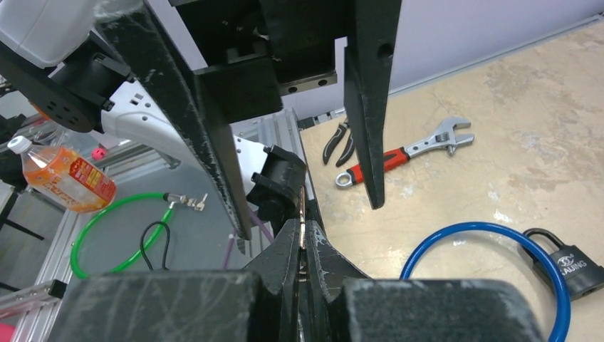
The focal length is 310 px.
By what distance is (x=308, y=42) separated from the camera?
0.502 feet

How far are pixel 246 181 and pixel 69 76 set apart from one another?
0.22 meters

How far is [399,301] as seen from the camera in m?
0.03

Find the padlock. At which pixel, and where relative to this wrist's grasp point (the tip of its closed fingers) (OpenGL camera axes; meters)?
(570, 267), offset (0.301, -0.079, -0.200)

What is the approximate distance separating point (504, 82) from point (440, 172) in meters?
0.25

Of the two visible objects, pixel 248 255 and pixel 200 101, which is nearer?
pixel 200 101

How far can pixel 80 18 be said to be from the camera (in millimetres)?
257

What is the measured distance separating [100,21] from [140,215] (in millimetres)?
614

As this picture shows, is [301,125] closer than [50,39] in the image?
No

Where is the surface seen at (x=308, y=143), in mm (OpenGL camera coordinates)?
(1, 65, -642)

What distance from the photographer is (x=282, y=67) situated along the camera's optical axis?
0.554ft

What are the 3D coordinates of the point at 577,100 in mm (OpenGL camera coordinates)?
(451, 126, -512)

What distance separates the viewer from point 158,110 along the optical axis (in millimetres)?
364

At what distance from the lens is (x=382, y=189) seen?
0.535 ft

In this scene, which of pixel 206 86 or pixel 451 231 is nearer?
pixel 206 86

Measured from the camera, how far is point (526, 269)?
38.3cm

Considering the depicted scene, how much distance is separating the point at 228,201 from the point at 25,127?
1.50 m

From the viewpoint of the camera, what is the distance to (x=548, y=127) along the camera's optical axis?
0.50 m
